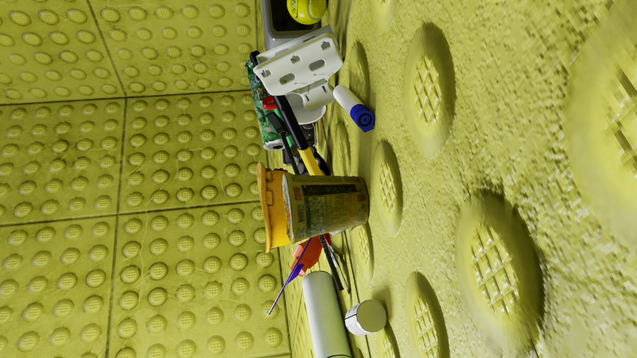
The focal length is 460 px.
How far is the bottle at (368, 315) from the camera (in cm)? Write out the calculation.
Edge pixels: (345, 317), (387, 317)
Physical size across the line of sight: about 5.7 cm
Size in pixels = 387 - 345 = 42 px
Distance from the camera = focal length * physical size / size in pixels = 460 * 5.7 / 42 = 62.4 cm
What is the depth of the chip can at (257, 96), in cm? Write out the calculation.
Edge pixels: (252, 52), (274, 150)
Physical size across the line of sight: about 23.5 cm
Size in pixels = sqrt((274 - 252)^2 + (150 - 52)^2) = 100 px
Distance from the camera = focal length * physical size / size in pixels = 460 * 23.5 / 100 = 108.1 cm
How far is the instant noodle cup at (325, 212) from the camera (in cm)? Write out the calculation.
Edge pixels: (284, 207), (369, 207)
Physical size across the line of sight: about 11.7 cm
Size in pixels = 369 - 284 = 85 px
Distance from the camera = focal length * physical size / size in pixels = 460 * 11.7 / 85 = 63.3 cm
